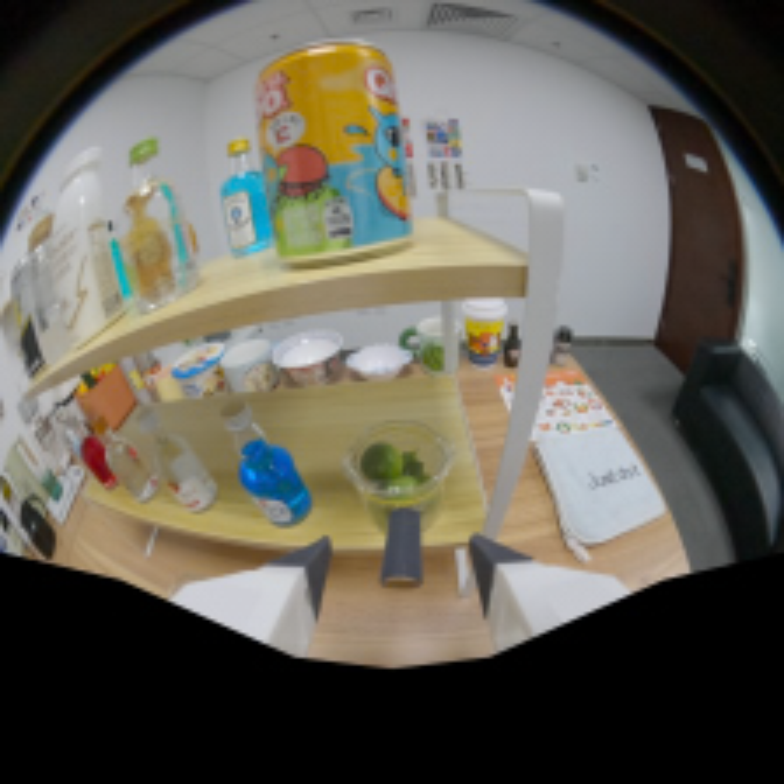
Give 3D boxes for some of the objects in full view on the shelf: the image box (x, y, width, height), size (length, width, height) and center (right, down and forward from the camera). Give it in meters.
- clear glass bottle: [220, 402, 92, 126]; [0.036, 0.025, 0.099]; [-0.078, 0.055, 0.181] m

